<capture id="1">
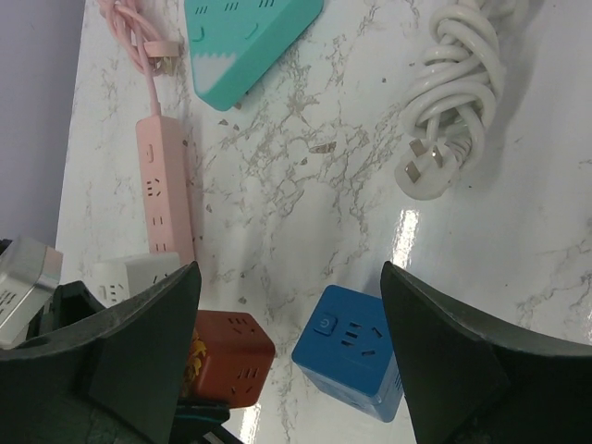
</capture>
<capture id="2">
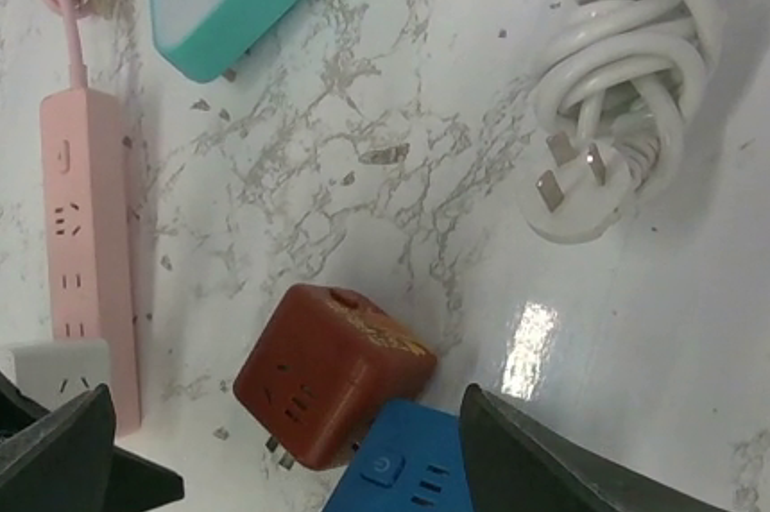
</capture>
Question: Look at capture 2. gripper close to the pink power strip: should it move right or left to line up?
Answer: left

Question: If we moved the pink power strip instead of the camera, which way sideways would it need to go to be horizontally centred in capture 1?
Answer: right

